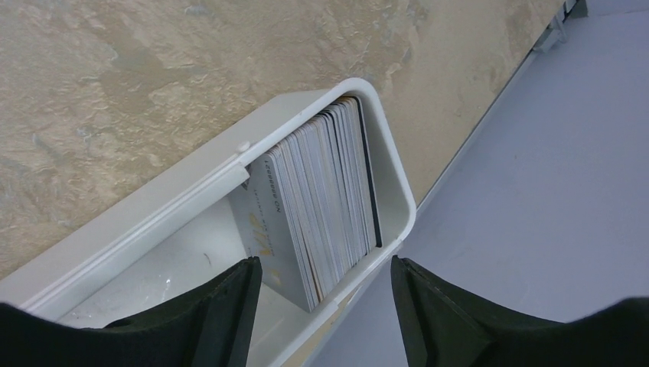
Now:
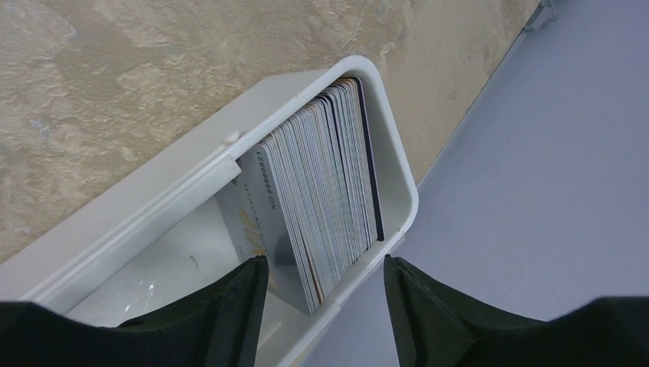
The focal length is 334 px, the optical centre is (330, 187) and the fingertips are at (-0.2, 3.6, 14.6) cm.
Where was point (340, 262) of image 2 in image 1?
[339, 265]
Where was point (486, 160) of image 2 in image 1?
[493, 175]
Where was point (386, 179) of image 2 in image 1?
[385, 189]
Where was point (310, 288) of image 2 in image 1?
[310, 288]
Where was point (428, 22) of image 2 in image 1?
[433, 45]
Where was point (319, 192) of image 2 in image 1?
[320, 198]
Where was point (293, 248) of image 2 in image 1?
[295, 249]
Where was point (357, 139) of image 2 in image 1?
[356, 152]
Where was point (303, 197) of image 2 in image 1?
[305, 203]
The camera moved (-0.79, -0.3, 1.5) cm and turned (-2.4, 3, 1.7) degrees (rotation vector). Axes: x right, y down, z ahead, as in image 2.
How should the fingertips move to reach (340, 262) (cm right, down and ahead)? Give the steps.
In image 1: (339, 265)
Lens distortion: small
Without the rotation = (339, 265) rotated by (2.4, -3, -1.7) degrees = (324, 250)
Disparity in x = 324 − 340 = -16 px
Pixels from centre = 324 − 330 = -6 px
Depth = (focal length × move right − pixels from centre × move ahead) / disparity = (334 × (-0.79) − (-6) × 1.5) / (-16) = (-263.86 − (-9)) / (-16) = -254.86 / (-16) = 15.9 cm
Right of the camera = (x − centre x) × depth / focal length = (340 − 330) × 15.9 / 334 = 0.5 cm
Down from the camera = (y − centre y) × depth / focal length = (262 − 187) × 15.9 / 334 = 3.6 cm
Offset = (right, down, depth) − fingertips = (0.5, 3.6, 15.9) − (-0.2, 3.6, 14.6) = (0.7, 0.0, 1.3) cm
Would the fingertips close on that exact spot? maybe
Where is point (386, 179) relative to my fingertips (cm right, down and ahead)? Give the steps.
In image 1: (385, 189)
Lens distortion: small
Without the rotation = (385, 189) rotated by (2.4, -3, -1.7) degrees = (367, 174)
Disparity in x = 367 − 386 = -19 px
Pixels from centre = 367 − 330 = 37 px
Depth = (focal length × move right − pixels from centre × move ahead) / disparity = (334 × (-0.79) − 37 × 1.5) / (-19) = (-263.86 − 55.5) / (-19) = -319.36 / (-19) = 16.8 cm
Right of the camera = (x − centre x) × depth / focal length = (386 − 330) × 16.8 / 334 = 2.8 cm
Down from the camera = (y − centre y) × depth / focal length = (179 − 187) × 16.8 / 334 = -0.4 cm
Offset = (right, down, depth) − fingertips = (2.8, -0.4, 16.8) − (-0.2, 3.6, 14.6) = (3.0, -4.0, 2.2) cm
Would the fingertips close on that exact spot? no
